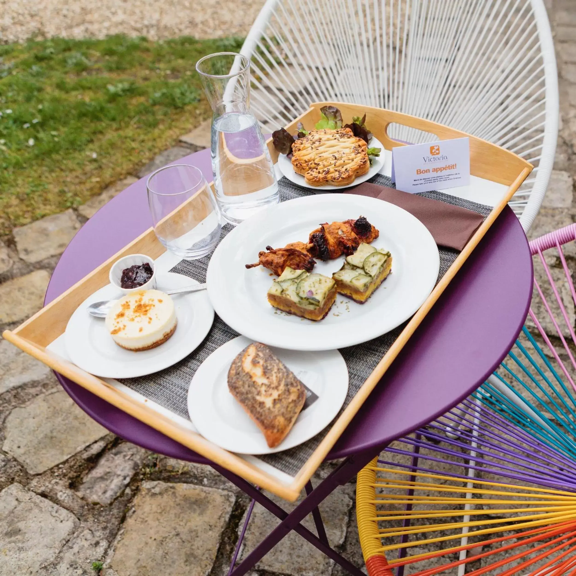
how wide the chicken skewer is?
3.7 centimeters

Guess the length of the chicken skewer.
15.8 centimeters

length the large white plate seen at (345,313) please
26.1 centimeters

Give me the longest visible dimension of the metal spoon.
13.5 centimeters

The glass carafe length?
20.8 centimeters

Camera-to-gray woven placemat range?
87.0 centimeters

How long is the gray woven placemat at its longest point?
40.3 centimeters

